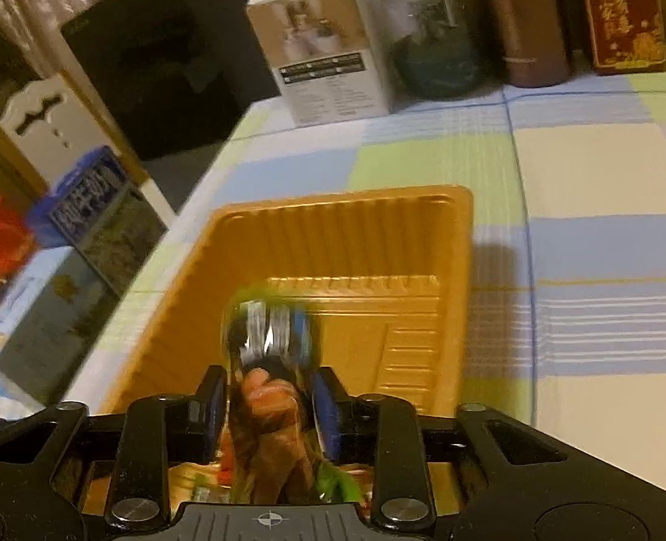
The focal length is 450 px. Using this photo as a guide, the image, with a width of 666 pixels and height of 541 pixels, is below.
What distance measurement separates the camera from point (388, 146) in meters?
0.50

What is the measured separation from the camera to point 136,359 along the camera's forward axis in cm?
28.1

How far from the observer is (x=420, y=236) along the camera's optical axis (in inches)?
13.20

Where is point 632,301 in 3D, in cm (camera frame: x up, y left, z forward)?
(-2.1, -21.1, 26.9)

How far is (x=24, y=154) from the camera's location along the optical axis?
1.07 m

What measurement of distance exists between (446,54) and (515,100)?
0.323 ft

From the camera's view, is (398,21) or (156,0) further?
(156,0)

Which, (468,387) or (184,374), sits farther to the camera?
(184,374)

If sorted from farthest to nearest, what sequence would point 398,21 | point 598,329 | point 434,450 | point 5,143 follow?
1. point 5,143
2. point 398,21
3. point 598,329
4. point 434,450

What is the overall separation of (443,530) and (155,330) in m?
0.28

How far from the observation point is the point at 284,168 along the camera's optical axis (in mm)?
531

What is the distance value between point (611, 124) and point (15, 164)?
1388mm

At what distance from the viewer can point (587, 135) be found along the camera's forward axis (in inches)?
15.91

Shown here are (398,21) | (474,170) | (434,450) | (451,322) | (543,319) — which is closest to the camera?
(434,450)

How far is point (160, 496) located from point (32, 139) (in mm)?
1405

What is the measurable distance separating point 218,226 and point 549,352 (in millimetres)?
269

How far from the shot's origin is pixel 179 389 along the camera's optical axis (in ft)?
0.99

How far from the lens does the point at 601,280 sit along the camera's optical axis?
0.29m

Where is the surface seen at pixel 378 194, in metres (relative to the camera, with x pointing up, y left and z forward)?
(0.055, -0.034, 0.332)

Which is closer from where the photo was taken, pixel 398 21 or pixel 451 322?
pixel 451 322

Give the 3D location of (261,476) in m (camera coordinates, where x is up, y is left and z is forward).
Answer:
(-0.054, 0.017, 0.110)

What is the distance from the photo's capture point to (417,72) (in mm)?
524

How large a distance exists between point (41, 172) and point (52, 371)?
0.73m
